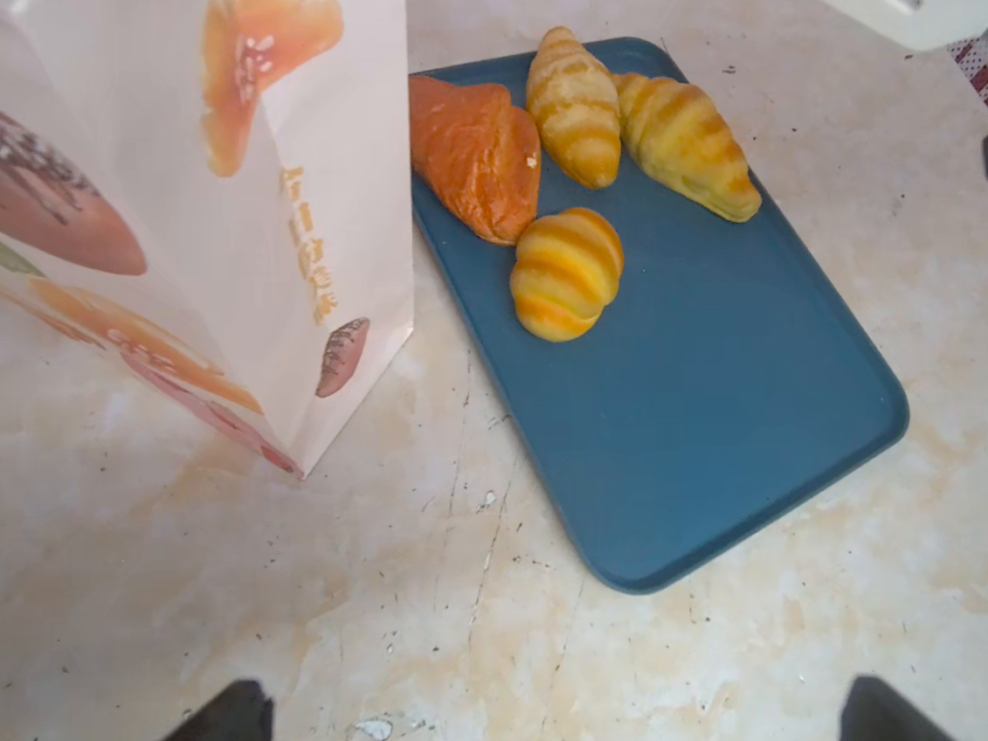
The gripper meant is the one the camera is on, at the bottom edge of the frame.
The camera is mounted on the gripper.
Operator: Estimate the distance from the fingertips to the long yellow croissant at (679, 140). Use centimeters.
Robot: 40.7 centimeters.
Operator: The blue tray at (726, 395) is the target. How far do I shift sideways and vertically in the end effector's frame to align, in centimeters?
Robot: Right 11.8 centimeters, down 9.9 centimeters.
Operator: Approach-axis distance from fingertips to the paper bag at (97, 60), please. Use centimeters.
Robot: 5.8 centimeters.
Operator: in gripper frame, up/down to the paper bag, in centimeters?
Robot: Up 8.8 centimeters.
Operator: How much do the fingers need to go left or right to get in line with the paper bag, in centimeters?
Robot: Left 8.1 centimeters.
